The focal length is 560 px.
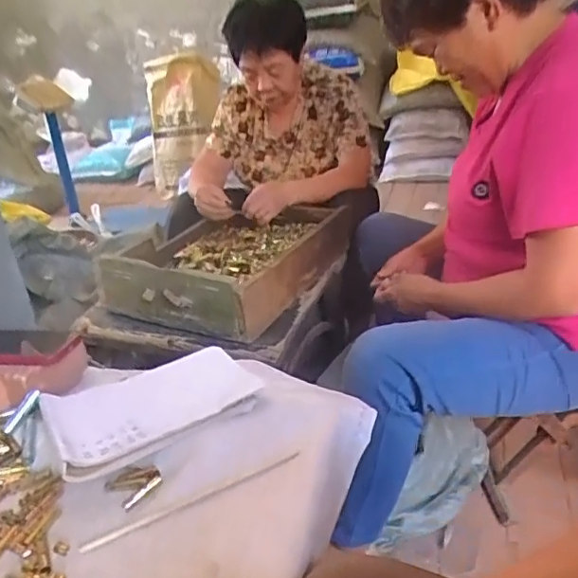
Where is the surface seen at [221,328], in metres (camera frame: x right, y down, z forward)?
(-0.117, 0.068, 0.972)

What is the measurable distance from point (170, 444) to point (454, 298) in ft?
1.939

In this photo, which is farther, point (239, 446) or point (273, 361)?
point (273, 361)

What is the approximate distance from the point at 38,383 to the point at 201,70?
6.646ft

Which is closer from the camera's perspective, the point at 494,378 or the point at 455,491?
the point at 494,378

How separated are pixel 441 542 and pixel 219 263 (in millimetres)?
692

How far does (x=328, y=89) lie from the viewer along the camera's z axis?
4.637 feet

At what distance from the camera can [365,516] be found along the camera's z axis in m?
0.873

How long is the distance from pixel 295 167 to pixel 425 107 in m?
1.499

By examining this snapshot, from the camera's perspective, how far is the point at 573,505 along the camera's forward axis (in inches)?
44.05

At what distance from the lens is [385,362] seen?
2.539 feet

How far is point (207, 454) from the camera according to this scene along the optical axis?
524mm

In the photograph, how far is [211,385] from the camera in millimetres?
596

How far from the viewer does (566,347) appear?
2.802 ft

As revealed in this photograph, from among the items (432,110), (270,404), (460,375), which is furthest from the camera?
(432,110)

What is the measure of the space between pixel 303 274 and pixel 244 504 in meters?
0.704

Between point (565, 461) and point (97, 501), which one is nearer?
point (97, 501)

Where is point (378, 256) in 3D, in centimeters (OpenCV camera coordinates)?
(19.7, -7.2, 123.6)

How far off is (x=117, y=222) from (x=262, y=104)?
1.236 metres

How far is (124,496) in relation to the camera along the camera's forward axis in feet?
1.648

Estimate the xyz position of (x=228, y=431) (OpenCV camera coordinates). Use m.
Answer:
(-0.058, 0.136, 0.538)

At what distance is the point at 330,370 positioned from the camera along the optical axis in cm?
122.2

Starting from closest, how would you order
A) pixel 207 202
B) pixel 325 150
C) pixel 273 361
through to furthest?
1. pixel 273 361
2. pixel 207 202
3. pixel 325 150
